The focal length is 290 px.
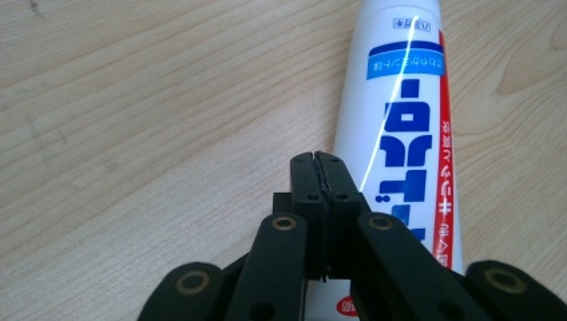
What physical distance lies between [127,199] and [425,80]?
13.1cm

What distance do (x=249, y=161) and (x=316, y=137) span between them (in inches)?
1.33

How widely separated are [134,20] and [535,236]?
0.222m

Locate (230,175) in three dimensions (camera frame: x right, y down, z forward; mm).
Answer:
(-23, 7, 127)

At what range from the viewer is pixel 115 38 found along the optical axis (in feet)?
0.482

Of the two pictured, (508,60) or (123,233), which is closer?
(123,233)

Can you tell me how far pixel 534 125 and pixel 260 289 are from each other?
175 millimetres

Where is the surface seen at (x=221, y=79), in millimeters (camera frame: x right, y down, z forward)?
(-31, -40, 144)

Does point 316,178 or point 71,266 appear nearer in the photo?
point 316,178

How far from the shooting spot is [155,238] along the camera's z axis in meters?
0.115

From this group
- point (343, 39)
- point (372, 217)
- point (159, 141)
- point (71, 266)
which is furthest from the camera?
point (343, 39)

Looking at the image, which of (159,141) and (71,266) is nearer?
(71,266)

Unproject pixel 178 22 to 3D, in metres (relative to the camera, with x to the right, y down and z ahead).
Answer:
(-0.056, -0.074, 0.154)

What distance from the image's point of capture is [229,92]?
0.465 ft

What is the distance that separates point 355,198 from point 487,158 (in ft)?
0.348

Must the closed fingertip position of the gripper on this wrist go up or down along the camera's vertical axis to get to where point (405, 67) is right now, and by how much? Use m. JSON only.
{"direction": "up", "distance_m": 0.040}

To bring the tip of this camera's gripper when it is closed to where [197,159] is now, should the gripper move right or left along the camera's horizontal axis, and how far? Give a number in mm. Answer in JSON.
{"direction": "left", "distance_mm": 48}

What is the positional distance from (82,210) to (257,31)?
0.120 meters

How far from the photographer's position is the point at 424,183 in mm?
109

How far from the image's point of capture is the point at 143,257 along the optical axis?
0.112m

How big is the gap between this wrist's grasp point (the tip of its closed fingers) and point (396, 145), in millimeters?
35

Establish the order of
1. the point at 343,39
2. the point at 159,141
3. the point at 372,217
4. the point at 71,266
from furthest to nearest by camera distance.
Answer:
the point at 343,39
the point at 159,141
the point at 71,266
the point at 372,217

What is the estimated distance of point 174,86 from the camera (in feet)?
0.460

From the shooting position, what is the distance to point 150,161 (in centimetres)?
12.6

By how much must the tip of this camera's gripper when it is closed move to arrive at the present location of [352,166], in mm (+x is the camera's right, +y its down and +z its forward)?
(18, 0, 5)

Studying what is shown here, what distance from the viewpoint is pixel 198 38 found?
15.2 centimetres

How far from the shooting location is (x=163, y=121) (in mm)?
133
